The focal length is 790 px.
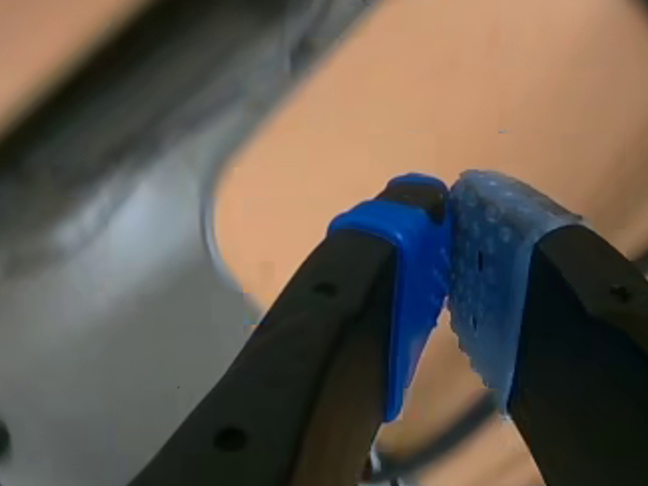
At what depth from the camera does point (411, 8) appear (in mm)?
327

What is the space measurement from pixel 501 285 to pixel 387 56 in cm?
23.8

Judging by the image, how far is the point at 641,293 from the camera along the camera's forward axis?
0.287 feet

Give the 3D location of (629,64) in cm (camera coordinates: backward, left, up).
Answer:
(-33.0, -13.3, 7.8)

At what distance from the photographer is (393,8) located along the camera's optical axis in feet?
1.07

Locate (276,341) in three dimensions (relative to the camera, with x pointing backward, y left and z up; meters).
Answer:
(-0.083, 0.005, -0.010)

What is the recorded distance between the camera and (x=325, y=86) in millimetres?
339

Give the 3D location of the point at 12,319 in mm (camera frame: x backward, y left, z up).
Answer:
(-1069, 408, -99)

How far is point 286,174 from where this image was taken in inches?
14.05

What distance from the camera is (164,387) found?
1.10 m

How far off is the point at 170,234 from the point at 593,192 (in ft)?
2.40

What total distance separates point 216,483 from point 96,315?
41.06 inches

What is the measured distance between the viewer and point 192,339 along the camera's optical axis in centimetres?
107.1

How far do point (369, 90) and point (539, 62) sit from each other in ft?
0.25

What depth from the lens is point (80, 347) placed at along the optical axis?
1.08 metres

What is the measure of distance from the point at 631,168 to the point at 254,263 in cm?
17.9

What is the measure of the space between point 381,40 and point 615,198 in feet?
0.42

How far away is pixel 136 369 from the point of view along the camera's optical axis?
1090 mm
